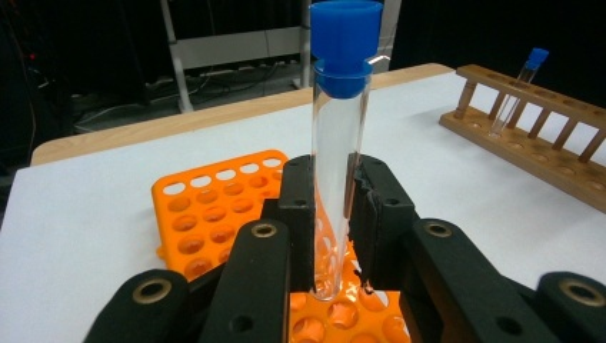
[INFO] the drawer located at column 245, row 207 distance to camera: no drawer visible
